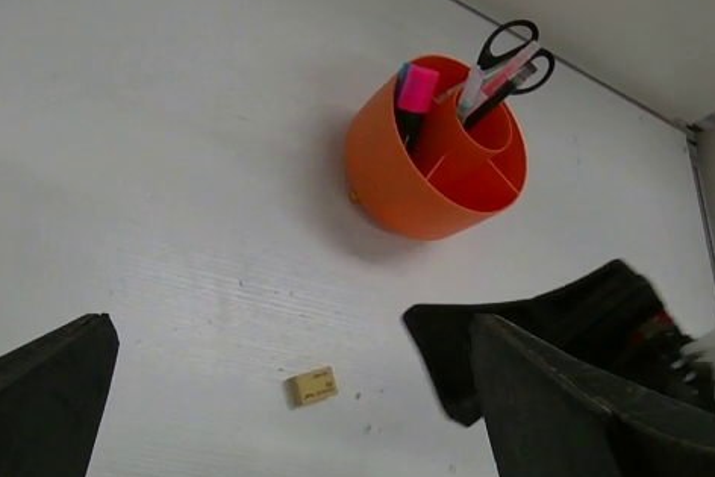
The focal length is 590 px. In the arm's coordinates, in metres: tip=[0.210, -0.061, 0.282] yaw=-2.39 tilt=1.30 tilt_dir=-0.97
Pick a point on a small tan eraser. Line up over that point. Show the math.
Small tan eraser: at (315, 385)
Where the gripper would land: (104, 429)
Error right in the image ≈ 0.149 m
Error up in the image ≈ 0.038 m
Image right, in the arm's axes = (cos(yaw), sin(yaw)) = (cos(-2.39), sin(-2.39)) = (-0.731, -0.683)
Image up, in the arm's axes = (-sin(yaw), cos(yaw)) = (0.683, -0.731)
Move = error right × image right + error up × image up = 0.149 × (-0.731, -0.683) + 0.038 × (0.683, -0.731) = (-0.083, -0.130) m
Goal = tip + move = (0.210, -0.061) + (-0.083, -0.130) = (0.127, -0.191) m
Length of the move = √((-0.083)² + (-0.130)²) = 0.154 m
Lined up before moving (within 0.02 m)? 0.154 ≥ 0.02, so no
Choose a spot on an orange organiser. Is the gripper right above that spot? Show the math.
Orange organiser: at (464, 177)
Where the gripper would land: (104, 429)
Error right in the image ≈ 0.263 m
Error up in the image ≈ 0.214 m
Image right, in the arm's axes = (cos(yaw), sin(yaw)) = (cos(-2.39), sin(-2.39)) = (-0.731, -0.683)
Image up, in the arm's axes = (-sin(yaw), cos(yaw)) = (0.683, -0.731)
Move = error right × image right + error up × image up = 0.263 × (-0.731, -0.683) + 0.214 × (0.683, -0.731) = (-0.046, -0.336) m
Goal = tip + move = (0.210, -0.061) + (-0.046, -0.336) = (0.164, -0.397) m
Length of the move = √((-0.046)² + (-0.336)²) = 0.339 m
Lined up (within 0.02 m)? 0.339 ≥ 0.02, so no
